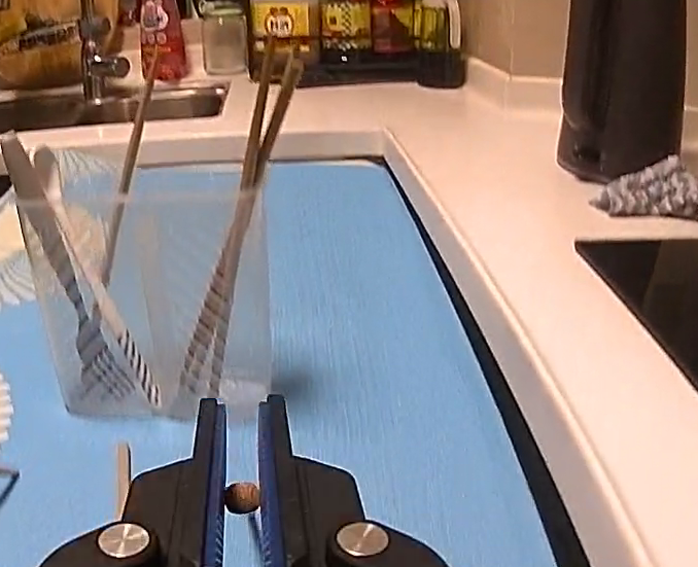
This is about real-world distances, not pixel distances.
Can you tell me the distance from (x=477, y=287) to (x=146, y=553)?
0.42m

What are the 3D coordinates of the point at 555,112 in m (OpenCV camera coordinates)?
(0.340, -0.268, 0.958)

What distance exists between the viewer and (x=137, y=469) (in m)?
0.35

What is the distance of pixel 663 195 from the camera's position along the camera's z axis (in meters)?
0.59

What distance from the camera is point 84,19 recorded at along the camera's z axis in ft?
3.60

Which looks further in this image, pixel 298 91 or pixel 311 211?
pixel 298 91

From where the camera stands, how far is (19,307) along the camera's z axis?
1.647ft

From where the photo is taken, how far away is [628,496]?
0.27 meters

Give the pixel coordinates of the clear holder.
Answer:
(153, 300)

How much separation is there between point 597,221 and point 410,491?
13.66 inches

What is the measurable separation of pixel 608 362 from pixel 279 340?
0.792 feet

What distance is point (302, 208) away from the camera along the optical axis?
0.71 m

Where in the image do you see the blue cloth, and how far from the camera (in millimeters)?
(404, 312), 519 millimeters

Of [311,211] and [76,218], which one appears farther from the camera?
[311,211]

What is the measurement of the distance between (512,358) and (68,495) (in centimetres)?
28.4

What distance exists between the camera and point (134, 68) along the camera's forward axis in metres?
1.26

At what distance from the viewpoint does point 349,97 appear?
1033mm

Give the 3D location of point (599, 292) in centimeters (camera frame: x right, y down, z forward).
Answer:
(18.8, 0.8, 44.6)
